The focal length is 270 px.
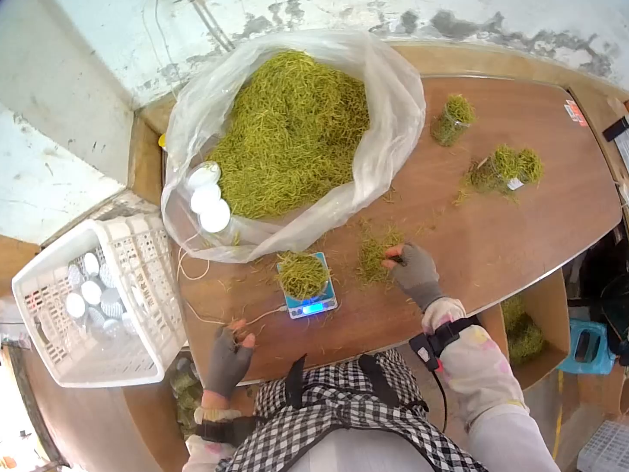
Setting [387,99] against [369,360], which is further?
[387,99]

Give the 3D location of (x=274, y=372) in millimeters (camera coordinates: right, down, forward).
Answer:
(-94, 311, 547)

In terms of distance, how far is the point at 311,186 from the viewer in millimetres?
604

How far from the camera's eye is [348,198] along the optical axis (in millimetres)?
526

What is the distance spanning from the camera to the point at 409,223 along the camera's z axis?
608mm

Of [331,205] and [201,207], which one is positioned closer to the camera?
[331,205]

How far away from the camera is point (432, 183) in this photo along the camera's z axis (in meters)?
0.63

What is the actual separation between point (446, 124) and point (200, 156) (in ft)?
2.11

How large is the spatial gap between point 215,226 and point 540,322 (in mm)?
1637

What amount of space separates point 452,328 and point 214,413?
1.320 ft

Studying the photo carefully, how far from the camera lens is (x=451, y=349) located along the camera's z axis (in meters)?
0.35

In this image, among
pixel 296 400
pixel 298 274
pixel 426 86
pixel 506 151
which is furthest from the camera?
pixel 426 86

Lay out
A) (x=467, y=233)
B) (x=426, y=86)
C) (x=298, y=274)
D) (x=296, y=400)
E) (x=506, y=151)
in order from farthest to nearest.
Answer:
(x=426, y=86), (x=467, y=233), (x=506, y=151), (x=298, y=274), (x=296, y=400)

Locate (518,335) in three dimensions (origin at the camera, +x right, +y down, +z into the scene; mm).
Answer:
(1136, 556, 1088)

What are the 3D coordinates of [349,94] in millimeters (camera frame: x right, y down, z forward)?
(83, -352, 590)

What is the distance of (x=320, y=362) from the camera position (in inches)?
21.59

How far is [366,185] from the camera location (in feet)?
1.74

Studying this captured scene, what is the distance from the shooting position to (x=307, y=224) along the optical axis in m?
0.51

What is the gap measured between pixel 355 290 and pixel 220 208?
0.36m

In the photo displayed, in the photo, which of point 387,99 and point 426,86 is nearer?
point 387,99

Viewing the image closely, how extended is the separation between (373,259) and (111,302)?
2.784 ft

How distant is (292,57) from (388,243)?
458mm

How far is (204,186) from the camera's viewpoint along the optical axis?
600 mm
